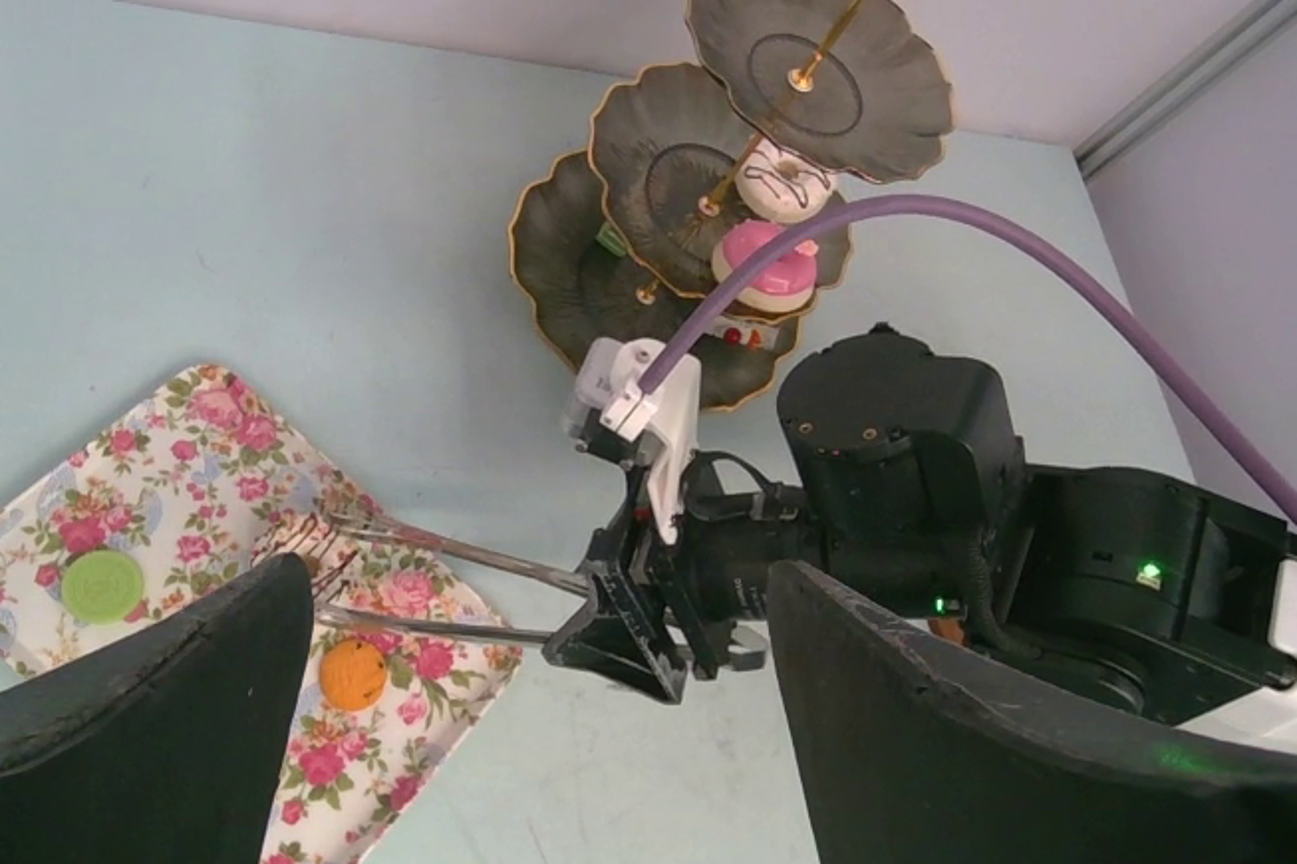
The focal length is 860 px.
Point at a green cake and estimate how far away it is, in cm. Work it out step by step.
Position in the image: (102, 586)
Endpoints: (99, 551), (106, 624)
Size in pixels = √((106 - 99)² + (624 - 551)²) = 73 px
Real size ≈ 4.4 cm
Depth = focal length · real size / size in pixels = 860 · 4.4 / 73 = 51.8 cm
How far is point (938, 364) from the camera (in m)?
0.282
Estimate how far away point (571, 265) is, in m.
0.667
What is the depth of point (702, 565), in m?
0.363
